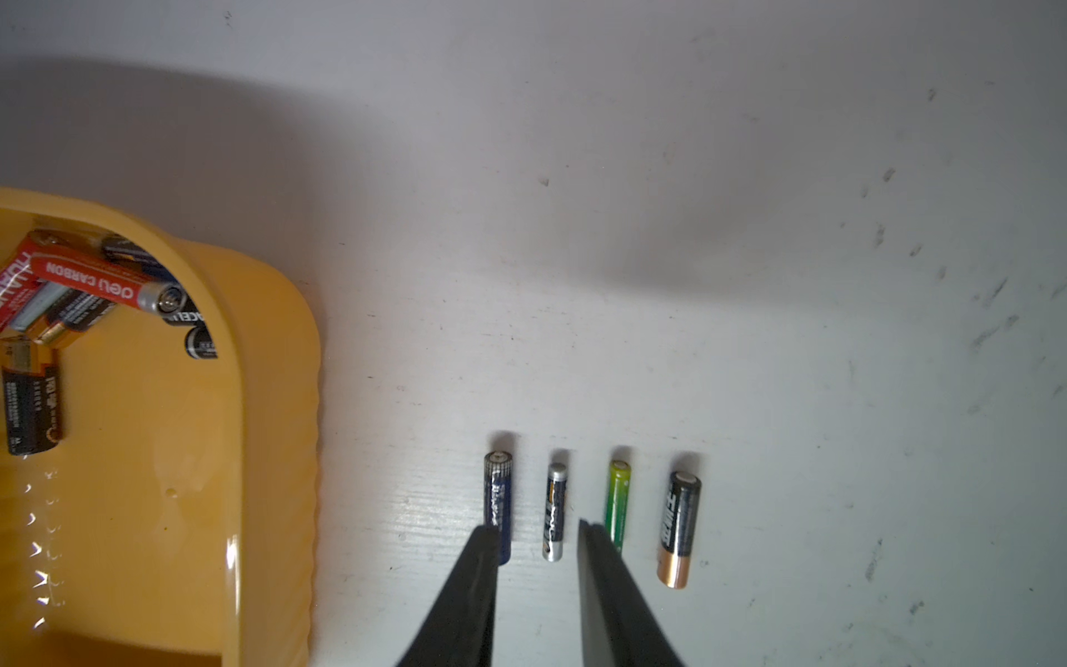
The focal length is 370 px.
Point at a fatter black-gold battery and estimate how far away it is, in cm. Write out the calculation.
Position in the image: (683, 489)
Edges: (669, 587), (686, 472)
Size in pixels = sqrt((686 - 669)**2 + (587 - 472)**2) = 116 px
Real size ~ 5.2 cm
Depth = focal length * real size / size in pixels = 370 * 5.2 / 116 = 16.6 cm
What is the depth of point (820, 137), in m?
0.162
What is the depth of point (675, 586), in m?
0.174
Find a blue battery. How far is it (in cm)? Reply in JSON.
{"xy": [498, 459], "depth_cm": 16.9}
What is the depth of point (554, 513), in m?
0.172
